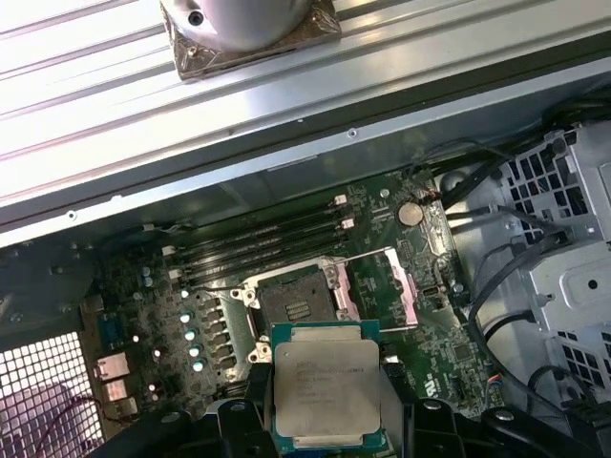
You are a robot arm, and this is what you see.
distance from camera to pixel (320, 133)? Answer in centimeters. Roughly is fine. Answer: Its depth is about 18 centimeters.
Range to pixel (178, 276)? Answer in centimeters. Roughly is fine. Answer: 31 centimeters from the camera.
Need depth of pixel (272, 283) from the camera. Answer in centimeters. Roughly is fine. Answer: 32 centimeters, roughly.
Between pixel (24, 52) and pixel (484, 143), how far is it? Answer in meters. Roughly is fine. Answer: 0.44 meters or so.
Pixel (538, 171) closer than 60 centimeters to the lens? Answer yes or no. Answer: Yes.
